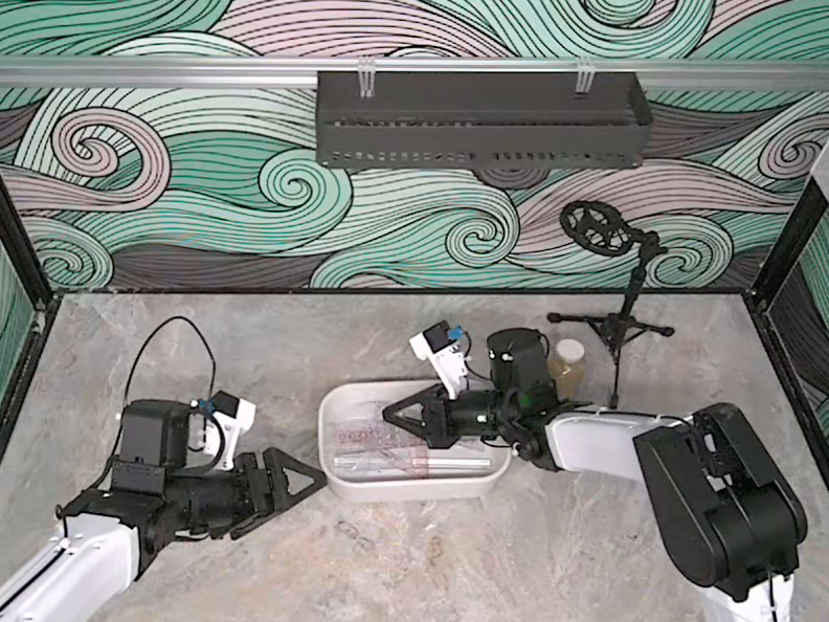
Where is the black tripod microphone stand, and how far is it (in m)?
(604, 229), 0.980 m
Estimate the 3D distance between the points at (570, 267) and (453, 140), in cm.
41.7
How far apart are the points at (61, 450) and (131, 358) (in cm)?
17.4
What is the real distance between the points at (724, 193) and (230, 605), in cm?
91.6
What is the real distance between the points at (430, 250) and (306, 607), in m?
0.591
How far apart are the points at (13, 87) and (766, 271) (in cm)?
116.2
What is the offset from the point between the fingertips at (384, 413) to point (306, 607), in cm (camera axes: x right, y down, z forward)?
-9.5, 22.5, -8.6
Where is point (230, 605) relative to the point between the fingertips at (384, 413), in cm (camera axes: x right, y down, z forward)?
-18.5, 22.3, -8.4
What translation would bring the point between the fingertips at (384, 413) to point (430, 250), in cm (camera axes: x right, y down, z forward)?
7.9, -24.2, 23.2
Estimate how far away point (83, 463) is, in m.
1.032
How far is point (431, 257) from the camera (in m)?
1.225
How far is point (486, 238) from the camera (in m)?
1.212
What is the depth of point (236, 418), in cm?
81.8
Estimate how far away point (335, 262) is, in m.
1.236
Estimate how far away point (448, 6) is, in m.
0.929
